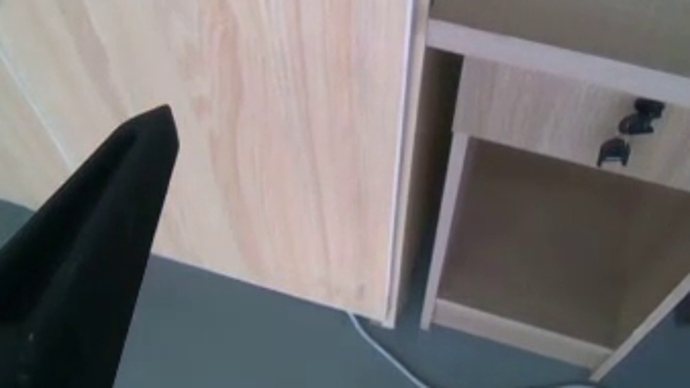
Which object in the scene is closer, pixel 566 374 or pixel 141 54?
pixel 141 54

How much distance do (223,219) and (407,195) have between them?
305 mm

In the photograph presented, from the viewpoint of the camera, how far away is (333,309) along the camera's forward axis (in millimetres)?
1131

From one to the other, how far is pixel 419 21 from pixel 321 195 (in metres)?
0.309

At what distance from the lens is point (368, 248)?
845 mm

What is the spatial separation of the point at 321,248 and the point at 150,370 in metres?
0.394

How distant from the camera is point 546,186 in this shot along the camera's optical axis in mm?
1099

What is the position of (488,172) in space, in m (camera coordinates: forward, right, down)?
(1.113, 0.239, -0.034)

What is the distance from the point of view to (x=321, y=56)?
56.5 cm

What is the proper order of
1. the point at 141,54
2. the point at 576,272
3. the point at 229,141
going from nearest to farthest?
the point at 141,54 < the point at 229,141 < the point at 576,272

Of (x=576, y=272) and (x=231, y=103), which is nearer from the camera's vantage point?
(x=231, y=103)

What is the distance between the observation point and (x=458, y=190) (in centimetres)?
72.3

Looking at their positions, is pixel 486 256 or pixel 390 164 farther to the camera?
pixel 486 256

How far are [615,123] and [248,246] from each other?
1.895 feet

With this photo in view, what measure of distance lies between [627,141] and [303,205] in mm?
392

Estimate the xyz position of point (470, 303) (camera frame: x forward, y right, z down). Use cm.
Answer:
(99.4, 18.4, 16.1)

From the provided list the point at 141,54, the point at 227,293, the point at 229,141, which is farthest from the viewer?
the point at 227,293

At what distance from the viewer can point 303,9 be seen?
20.75 inches

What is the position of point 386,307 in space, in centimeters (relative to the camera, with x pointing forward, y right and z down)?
(97.7, 6.0, 16.4)

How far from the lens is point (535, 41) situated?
18.63 inches

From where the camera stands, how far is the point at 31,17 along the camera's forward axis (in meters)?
0.667

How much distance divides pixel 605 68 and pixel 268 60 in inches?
11.23

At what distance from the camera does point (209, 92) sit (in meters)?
0.670
